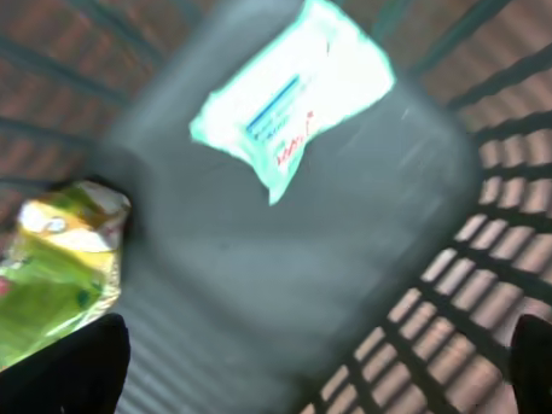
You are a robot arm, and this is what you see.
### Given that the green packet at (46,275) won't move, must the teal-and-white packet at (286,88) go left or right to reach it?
Left.

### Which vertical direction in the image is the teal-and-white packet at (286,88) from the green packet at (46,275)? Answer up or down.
Up.

